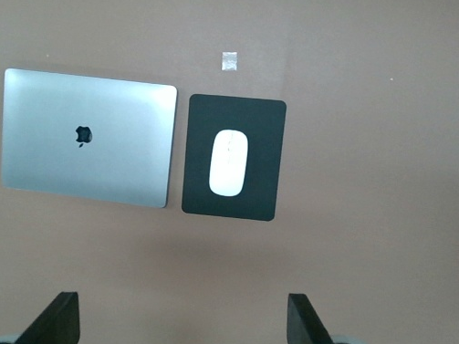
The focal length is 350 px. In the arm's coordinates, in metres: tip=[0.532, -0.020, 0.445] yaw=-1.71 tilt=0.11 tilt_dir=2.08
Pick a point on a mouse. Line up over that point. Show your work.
Mouse: at (228, 163)
Where the gripper would land: (224, 163)
Gap right in the picture ≈ 0.007 m
Gap up in the picture ≈ -0.001 m
Picture right, in the arm's axes = (cos(yaw), sin(yaw)) = (cos(-1.71), sin(-1.71)) = (-0.139, -0.990)
Picture up, in the arm's axes = (-sin(yaw), cos(yaw)) = (0.990, -0.139)
Move = gap right × picture right + gap up × picture up = 0.007 × (-0.139, -0.990) + (-0.001) × (0.990, -0.139) = (-0.002, -0.007) m
Goal = tip + move = (0.532, -0.020) + (-0.002, -0.007) = (0.530, -0.027) m
Distance to move = √((-0.002)² + (-0.007)²) = 0.007 m
Already lined up (within 0.02 m)? 0.007 < 0.02, so yes
